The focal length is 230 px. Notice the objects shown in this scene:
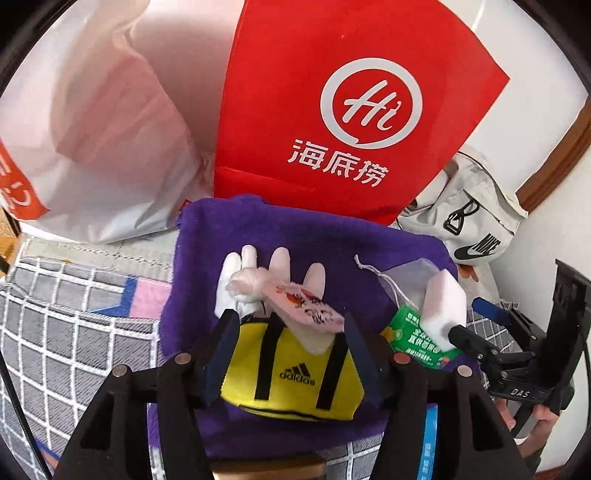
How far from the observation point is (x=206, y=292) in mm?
176

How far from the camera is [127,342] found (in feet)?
0.47

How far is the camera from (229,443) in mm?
115

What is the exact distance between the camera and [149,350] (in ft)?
0.48

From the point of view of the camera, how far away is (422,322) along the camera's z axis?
189mm

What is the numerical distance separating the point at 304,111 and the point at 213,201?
0.11 metres

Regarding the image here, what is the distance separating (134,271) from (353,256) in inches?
9.18

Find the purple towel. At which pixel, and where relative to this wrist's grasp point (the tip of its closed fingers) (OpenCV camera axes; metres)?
(295,236), offset (0.004, -0.055, 0.096)

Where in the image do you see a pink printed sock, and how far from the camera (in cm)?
(295, 302), 14.5 cm

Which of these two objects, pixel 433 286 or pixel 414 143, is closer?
pixel 414 143

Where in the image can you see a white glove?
(228, 277)

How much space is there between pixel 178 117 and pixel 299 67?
0.11 m

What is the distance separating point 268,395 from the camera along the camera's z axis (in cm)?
14.1

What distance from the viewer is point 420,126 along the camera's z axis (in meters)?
0.15

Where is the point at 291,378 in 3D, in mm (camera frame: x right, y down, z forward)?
(0, 87, 146)

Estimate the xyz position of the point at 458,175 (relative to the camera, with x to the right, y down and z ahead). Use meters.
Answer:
(0.216, -0.105, 0.222)

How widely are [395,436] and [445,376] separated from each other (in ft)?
0.13

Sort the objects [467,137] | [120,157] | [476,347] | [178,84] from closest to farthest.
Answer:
1. [120,157]
2. [476,347]
3. [467,137]
4. [178,84]

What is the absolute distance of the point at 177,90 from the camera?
0.19 m

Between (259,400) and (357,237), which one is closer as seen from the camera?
(259,400)
